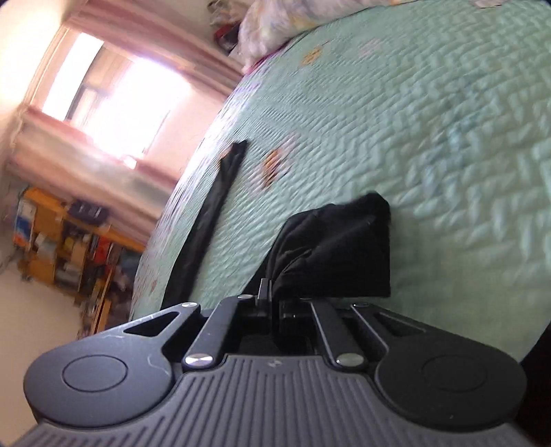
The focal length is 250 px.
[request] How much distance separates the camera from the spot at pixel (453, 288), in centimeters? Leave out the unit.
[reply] 11.5
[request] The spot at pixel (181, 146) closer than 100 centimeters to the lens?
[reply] nope
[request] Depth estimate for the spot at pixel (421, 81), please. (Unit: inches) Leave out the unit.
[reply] 7.7
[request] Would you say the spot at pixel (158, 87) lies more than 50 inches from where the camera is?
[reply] yep
